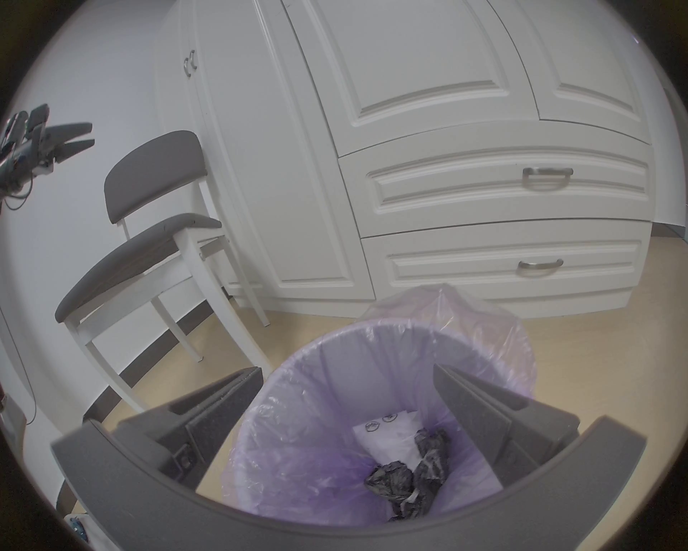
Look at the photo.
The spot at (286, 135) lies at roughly 0.35 m from the camera.
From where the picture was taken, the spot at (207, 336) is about 0.75 m away.
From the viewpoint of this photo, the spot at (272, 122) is 0.35 m away.
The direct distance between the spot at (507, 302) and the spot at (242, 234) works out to 0.81 m.
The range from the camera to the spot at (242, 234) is 0.59 m.
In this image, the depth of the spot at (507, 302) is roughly 0.35 m.
